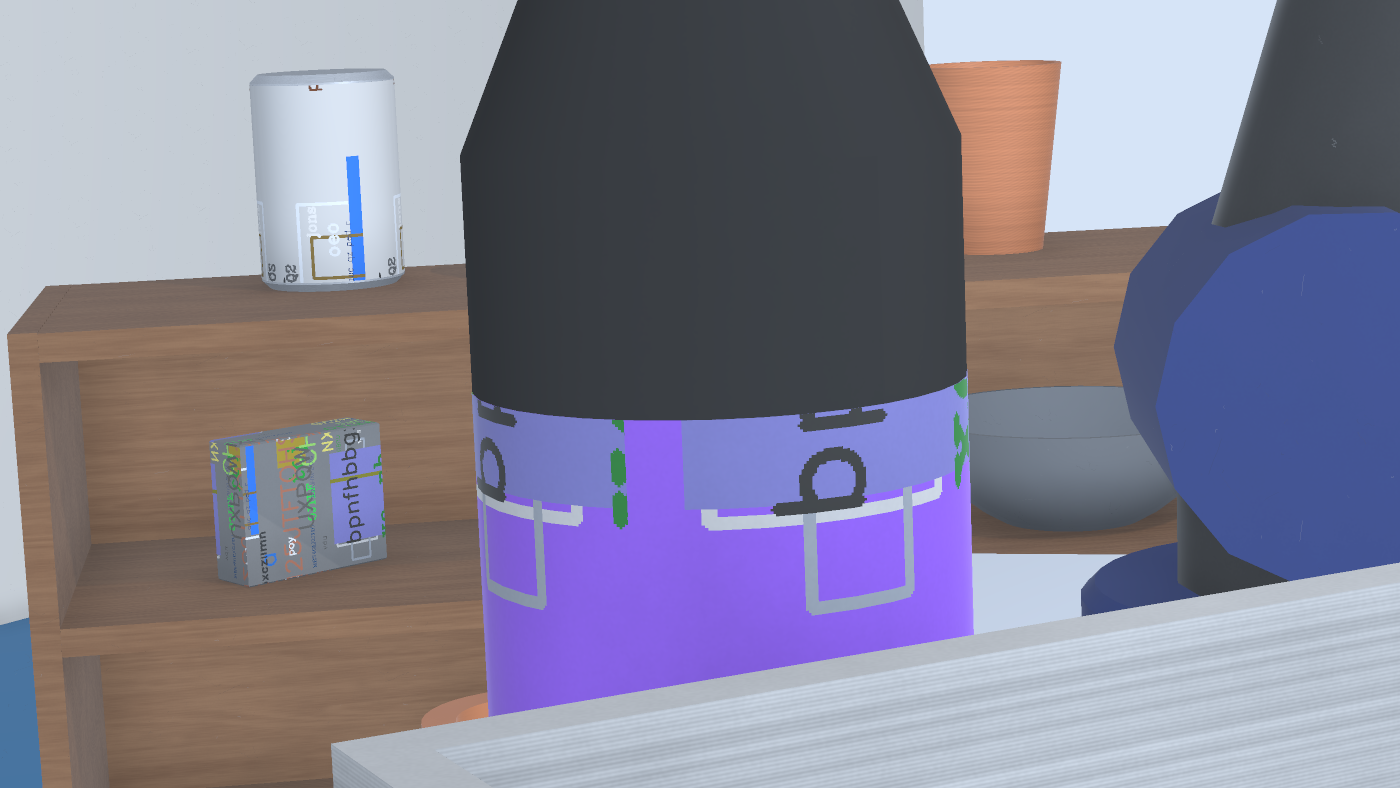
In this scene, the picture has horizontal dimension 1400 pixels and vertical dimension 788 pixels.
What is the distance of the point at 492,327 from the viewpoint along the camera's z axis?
0.408 metres

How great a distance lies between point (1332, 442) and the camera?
717 millimetres

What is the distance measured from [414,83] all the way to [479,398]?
4087mm

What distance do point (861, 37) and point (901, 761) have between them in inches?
4.08

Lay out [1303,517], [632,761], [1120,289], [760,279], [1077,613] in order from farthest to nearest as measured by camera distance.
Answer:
1. [1120,289]
2. [1077,613]
3. [1303,517]
4. [760,279]
5. [632,761]

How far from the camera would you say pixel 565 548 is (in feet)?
1.317

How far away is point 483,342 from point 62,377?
1038 millimetres

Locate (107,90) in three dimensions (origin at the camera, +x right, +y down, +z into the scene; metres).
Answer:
(-0.840, -0.430, 3.946)

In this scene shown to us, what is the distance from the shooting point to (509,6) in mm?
4621

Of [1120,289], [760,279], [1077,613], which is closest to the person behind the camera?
[760,279]

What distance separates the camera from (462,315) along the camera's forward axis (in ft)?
4.347

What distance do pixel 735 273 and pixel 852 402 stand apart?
26 mm

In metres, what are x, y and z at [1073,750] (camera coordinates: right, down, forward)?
(0.052, 0.049, 0.384)

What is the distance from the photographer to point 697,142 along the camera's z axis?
385 millimetres

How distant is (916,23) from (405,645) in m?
4.204

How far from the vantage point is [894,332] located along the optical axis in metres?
0.398

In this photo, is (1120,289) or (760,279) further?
(1120,289)

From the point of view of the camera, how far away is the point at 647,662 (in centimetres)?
39.8

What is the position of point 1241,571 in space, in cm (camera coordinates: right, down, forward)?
(14.6, 4.8, 74.9)

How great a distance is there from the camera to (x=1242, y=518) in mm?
722

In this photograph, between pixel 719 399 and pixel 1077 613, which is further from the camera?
pixel 1077 613

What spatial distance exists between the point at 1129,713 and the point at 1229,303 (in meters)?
0.341

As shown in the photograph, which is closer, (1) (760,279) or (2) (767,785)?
(2) (767,785)
